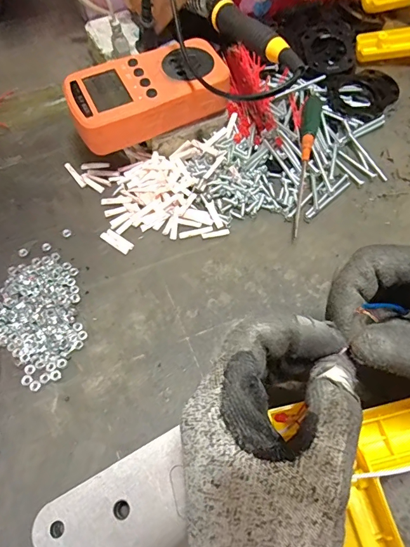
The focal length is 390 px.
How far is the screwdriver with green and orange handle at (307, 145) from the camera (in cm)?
34.6
